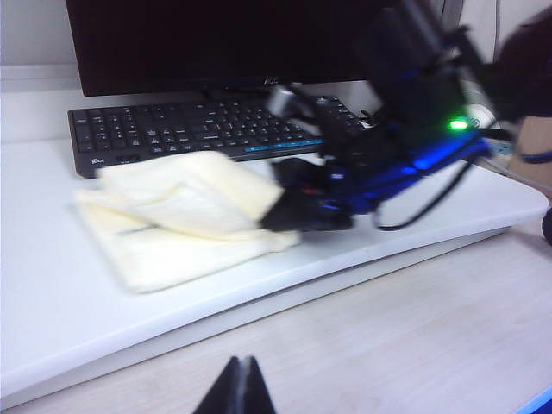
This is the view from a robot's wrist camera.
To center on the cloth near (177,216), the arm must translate left.
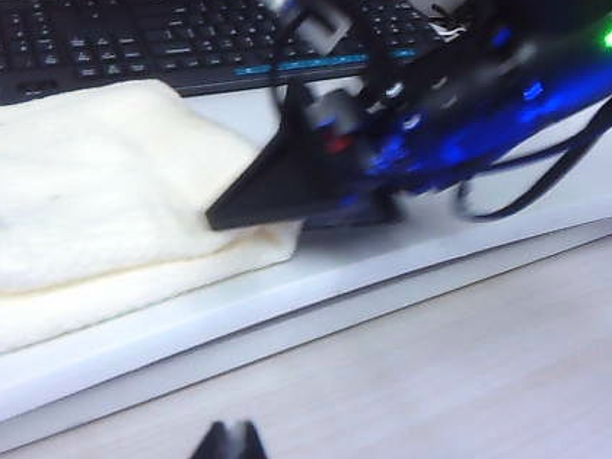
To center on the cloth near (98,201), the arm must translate left.
